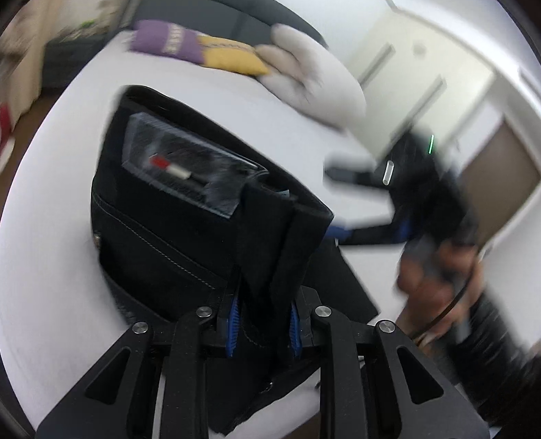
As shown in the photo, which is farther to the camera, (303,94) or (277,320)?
(303,94)

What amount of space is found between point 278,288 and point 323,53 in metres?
1.245

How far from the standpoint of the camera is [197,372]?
0.157ft

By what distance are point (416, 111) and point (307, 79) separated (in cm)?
190.4

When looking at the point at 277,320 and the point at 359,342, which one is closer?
the point at 359,342

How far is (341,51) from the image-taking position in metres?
1.953

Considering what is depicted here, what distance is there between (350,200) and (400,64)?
2.555 m

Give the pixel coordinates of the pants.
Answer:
[172,218]

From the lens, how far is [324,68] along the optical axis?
87.3 centimetres

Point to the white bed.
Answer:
(42, 270)

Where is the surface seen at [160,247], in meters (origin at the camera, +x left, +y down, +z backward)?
(0.074, 0.019, -0.132)

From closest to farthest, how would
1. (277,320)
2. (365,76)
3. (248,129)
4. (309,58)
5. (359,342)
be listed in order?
(359,342) < (277,320) < (248,129) < (309,58) < (365,76)

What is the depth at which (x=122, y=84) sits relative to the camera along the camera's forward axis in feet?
1.385

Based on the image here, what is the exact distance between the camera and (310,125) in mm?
1043

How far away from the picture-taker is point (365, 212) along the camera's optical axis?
2.242 feet

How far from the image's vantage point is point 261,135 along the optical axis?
62.2cm

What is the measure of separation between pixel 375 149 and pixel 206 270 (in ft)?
8.873

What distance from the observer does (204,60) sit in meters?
0.867

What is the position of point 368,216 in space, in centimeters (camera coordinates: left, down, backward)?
(-33.4, -1.1, -68.1)
